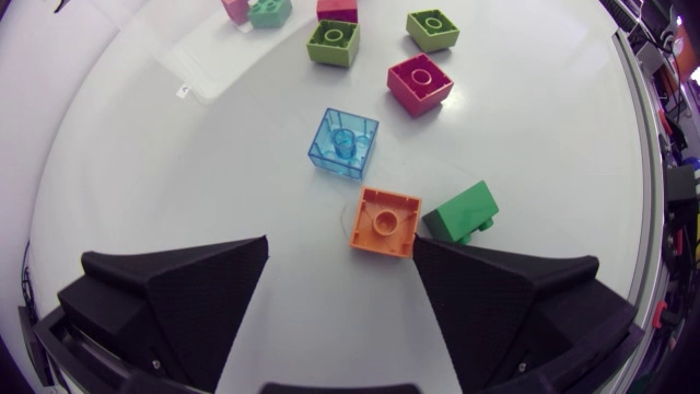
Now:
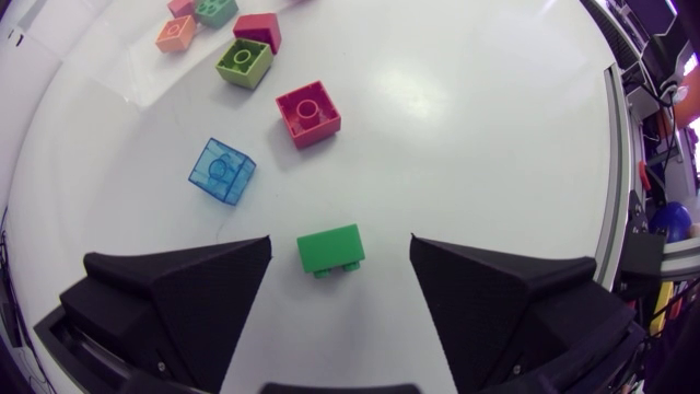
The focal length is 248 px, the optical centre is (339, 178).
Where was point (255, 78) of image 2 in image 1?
[351, 55]
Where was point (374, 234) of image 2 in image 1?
[496, 189]
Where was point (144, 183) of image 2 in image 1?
[226, 176]
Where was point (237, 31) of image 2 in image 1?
[321, 12]
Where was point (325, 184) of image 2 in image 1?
[445, 148]
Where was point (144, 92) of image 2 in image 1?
[206, 84]
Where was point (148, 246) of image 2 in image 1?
hidden
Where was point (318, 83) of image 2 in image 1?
[423, 55]
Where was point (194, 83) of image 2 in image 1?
[272, 68]
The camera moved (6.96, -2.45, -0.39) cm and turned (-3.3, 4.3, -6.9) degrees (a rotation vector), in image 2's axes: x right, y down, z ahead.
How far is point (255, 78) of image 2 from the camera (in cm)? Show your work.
In image 1: (351, 55)
Lens distortion: too large to triangulate
Depth ≈ 16.5 cm
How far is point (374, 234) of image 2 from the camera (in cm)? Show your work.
In image 1: (496, 189)
Lens distortion: too large to triangulate
Depth ≈ 15.3 cm
